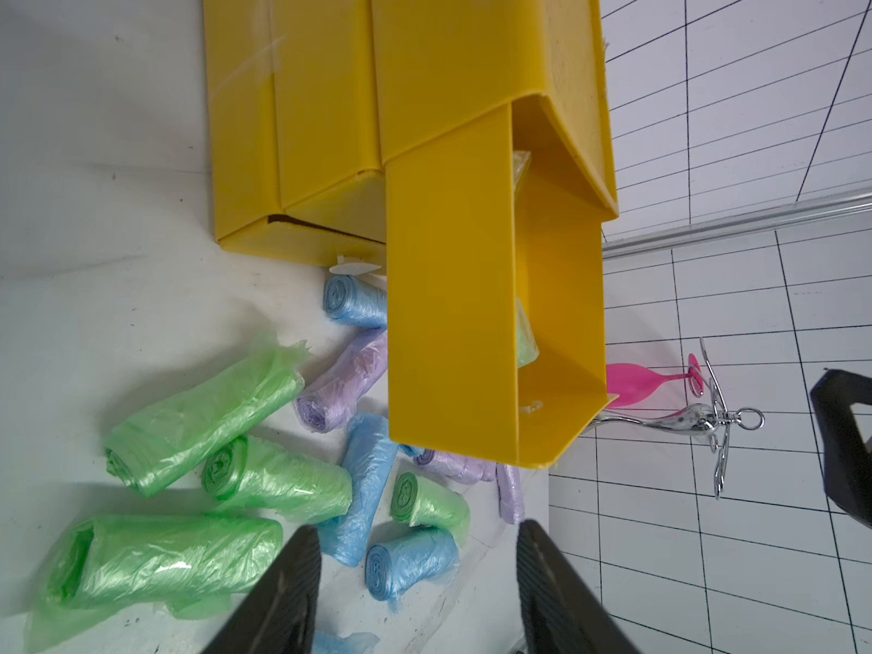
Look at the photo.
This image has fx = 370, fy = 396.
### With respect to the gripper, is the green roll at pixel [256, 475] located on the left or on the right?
left

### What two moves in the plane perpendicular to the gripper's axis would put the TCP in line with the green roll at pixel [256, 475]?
left by 9.3 centimeters, down by 8.9 centimeters

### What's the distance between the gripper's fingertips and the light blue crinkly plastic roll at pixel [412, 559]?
29.2 centimeters

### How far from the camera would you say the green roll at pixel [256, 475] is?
22.4 centimeters

